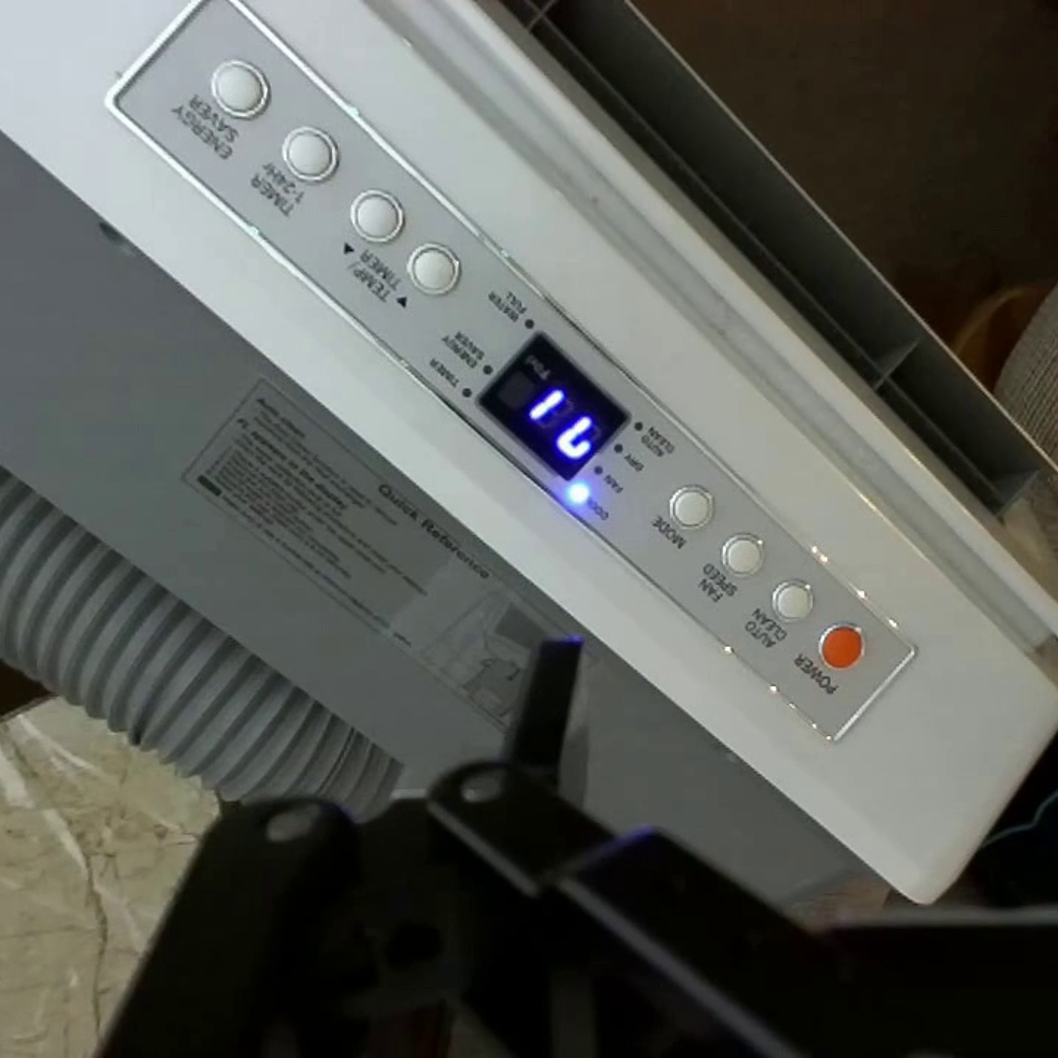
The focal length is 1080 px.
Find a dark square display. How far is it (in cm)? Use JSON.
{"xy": [544, 401], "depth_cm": 35.3}
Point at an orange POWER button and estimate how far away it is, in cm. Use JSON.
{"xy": [844, 644], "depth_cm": 38.8}
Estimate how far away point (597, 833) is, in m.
0.10
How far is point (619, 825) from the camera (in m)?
0.45
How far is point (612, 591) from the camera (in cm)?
37.0
